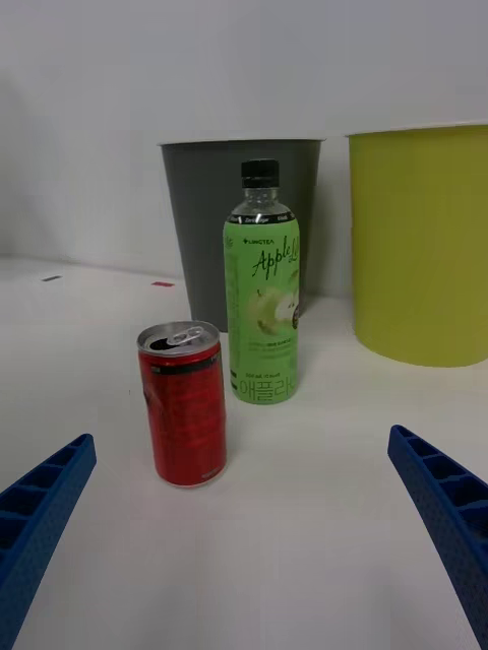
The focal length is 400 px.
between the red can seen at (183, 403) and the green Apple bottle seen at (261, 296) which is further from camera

It would be the green Apple bottle.

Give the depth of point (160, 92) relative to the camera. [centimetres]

Estimated at 64.3cm.

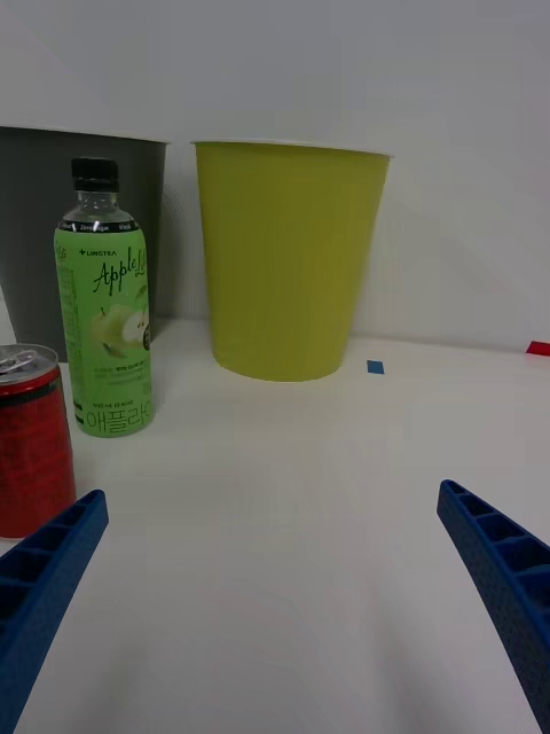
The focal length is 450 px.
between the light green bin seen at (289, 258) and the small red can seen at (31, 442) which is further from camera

It would be the light green bin.

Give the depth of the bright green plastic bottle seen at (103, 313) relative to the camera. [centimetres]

Estimated at 31.9cm.

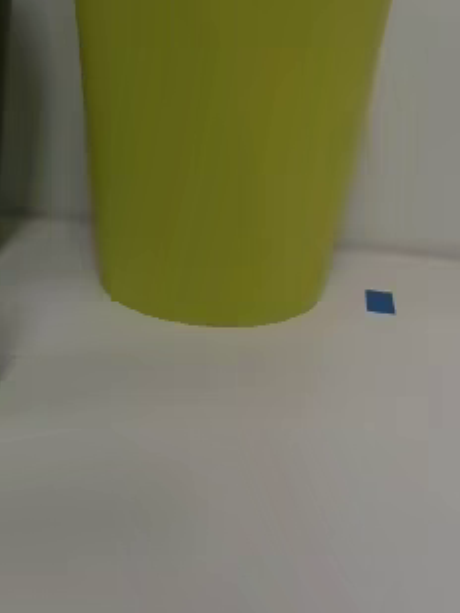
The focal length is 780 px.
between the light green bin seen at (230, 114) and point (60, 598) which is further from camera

It would be the light green bin seen at (230, 114).

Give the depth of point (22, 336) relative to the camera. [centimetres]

Estimated at 45.2cm.

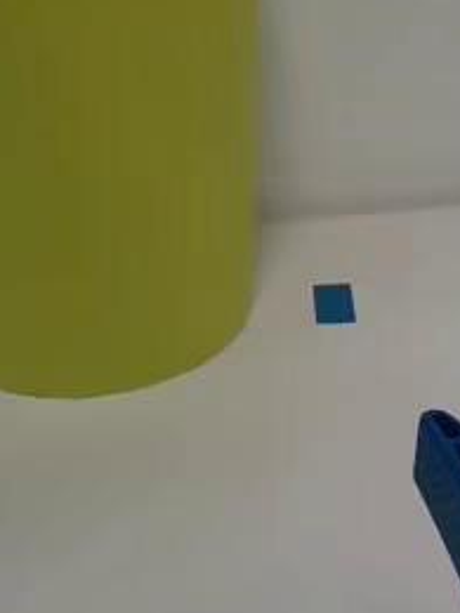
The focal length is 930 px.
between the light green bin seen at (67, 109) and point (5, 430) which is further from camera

It would be point (5, 430).

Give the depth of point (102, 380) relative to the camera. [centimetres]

Estimated at 41.2cm.

